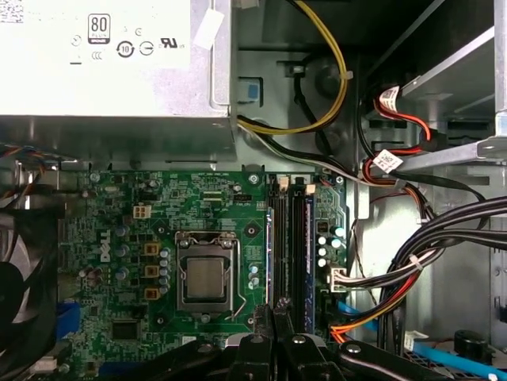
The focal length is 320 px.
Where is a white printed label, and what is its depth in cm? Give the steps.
Position in the image: (388, 162)
Edge pixels: (380, 153), (395, 168)
Size in the image = √((395 − 380)² + (168 − 153)²) = 21 px
Actual size ≈ 1.4 cm
Distance from the camera = focal length × actual size ÷ size in the image = 320 × 1.4 ÷ 21 = 21.3 cm
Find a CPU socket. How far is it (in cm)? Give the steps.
Position in the image: (207, 254)
Edge pixels: (207, 232), (207, 313)
Size in the image = 313 − 232 = 81 px
Actual size ≈ 6.6 cm
Distance from the camera = focal length × actual size ÷ size in the image = 320 × 6.6 ÷ 81 = 26.1 cm
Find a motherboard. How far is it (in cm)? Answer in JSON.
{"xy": [171, 255], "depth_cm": 26.0}
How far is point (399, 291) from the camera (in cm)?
21.5
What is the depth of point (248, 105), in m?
0.276
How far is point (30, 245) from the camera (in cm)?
19.6
